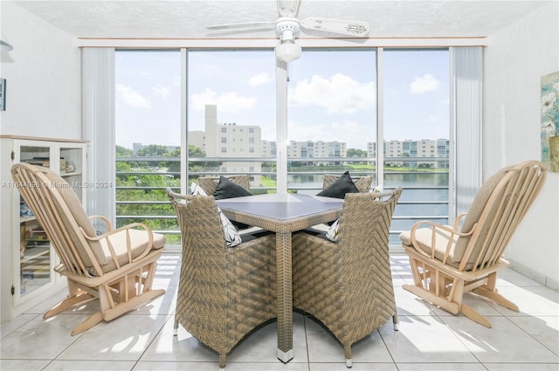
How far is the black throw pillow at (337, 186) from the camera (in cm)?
288.7
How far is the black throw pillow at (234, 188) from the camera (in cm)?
297.9
